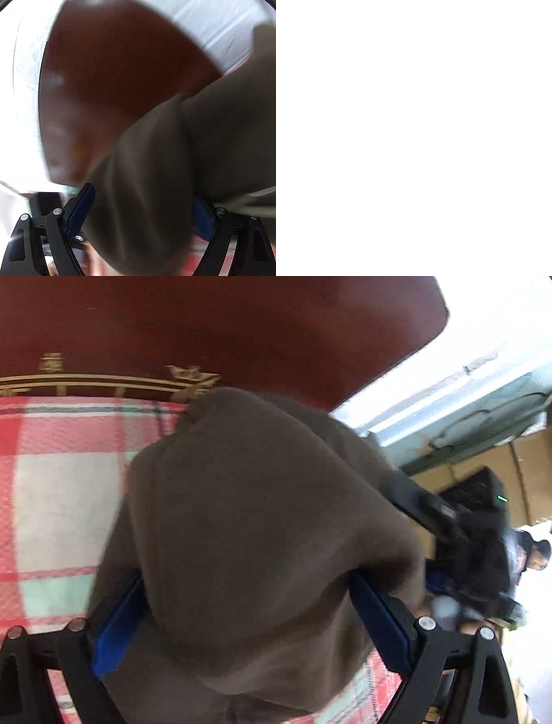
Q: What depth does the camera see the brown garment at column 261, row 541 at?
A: 8.8 cm
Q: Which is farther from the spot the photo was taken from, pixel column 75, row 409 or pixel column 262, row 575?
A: pixel column 75, row 409
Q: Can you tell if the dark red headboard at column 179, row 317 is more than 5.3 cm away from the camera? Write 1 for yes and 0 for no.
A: 1
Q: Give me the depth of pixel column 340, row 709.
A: 20.9 cm
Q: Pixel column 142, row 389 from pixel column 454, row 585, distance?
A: 26.7 cm
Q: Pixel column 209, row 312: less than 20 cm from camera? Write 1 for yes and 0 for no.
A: 1
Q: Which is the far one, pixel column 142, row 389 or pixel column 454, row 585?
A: pixel column 142, row 389
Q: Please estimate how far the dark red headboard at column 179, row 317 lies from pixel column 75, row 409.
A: 9.5 cm
